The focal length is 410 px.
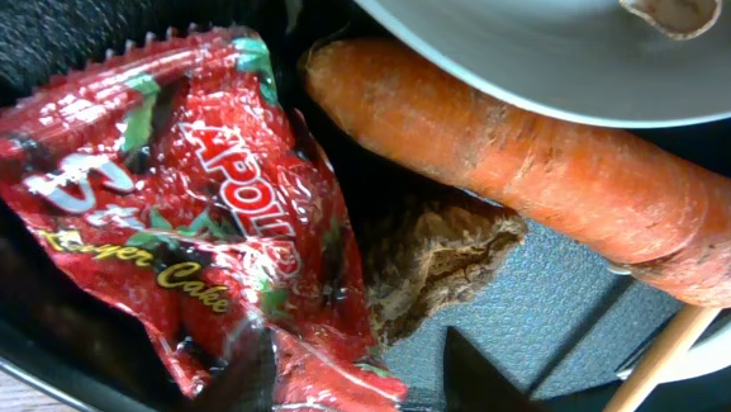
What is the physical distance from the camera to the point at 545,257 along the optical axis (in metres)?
0.124

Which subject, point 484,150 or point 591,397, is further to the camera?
point 591,397

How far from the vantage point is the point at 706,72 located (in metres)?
0.081

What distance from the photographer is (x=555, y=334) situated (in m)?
0.147

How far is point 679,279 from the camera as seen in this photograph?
9.1 centimetres

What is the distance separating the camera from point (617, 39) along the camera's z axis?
0.257ft

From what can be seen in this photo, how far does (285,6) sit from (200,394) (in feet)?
0.216

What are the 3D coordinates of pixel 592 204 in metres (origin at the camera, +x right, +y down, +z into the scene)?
(0.042, 0.000, 0.076)

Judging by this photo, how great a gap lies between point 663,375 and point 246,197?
147 mm

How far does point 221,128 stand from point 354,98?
2.2 centimetres

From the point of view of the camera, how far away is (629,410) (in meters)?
0.142

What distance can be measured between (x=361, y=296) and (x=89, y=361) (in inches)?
2.48

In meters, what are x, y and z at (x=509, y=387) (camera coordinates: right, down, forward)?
(0.023, 0.029, 0.066)

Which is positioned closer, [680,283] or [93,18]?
[93,18]

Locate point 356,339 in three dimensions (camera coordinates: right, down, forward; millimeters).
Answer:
(-2, 28, 86)

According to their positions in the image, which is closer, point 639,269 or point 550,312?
point 639,269

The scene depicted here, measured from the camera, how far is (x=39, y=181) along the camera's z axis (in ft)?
0.208

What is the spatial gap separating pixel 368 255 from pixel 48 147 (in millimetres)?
59

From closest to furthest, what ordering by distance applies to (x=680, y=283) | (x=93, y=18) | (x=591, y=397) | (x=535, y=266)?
(x=93, y=18) → (x=680, y=283) → (x=535, y=266) → (x=591, y=397)

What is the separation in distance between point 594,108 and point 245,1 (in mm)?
63

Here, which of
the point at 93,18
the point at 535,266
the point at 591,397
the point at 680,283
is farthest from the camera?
the point at 591,397

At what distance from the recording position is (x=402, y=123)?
66 mm

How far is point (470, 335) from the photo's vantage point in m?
0.137
